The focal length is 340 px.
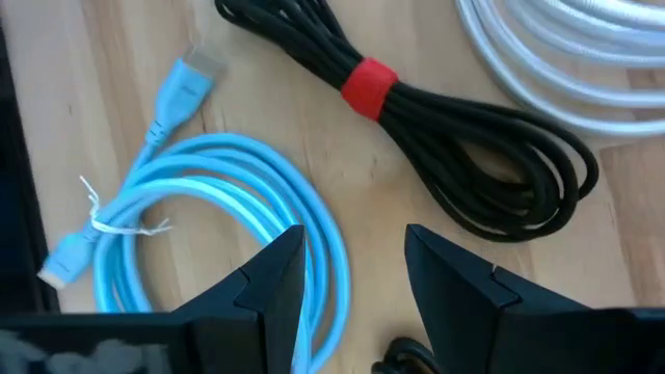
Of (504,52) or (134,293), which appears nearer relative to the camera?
(504,52)

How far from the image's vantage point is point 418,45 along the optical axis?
0.470 feet

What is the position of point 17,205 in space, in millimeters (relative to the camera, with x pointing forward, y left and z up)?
(216, 203, -13)

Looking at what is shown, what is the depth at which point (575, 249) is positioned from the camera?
5.17 inches

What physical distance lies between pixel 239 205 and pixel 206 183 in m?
0.02

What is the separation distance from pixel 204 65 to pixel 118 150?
7.2 centimetres

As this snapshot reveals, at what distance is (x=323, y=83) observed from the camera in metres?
0.16

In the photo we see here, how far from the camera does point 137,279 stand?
0.610 ft

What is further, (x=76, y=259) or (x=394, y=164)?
(x=76, y=259)

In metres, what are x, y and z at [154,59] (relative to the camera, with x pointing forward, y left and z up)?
(0.182, 0.096, 0.068)

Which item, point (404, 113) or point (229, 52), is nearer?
point (404, 113)

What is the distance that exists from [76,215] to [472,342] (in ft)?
0.75

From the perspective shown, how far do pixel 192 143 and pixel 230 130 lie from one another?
0.02 metres

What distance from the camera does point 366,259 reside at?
0.511 feet

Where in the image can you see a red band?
(369, 83)

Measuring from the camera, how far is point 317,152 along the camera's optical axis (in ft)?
0.52

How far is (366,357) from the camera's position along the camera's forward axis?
158 mm

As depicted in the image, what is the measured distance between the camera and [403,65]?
146mm
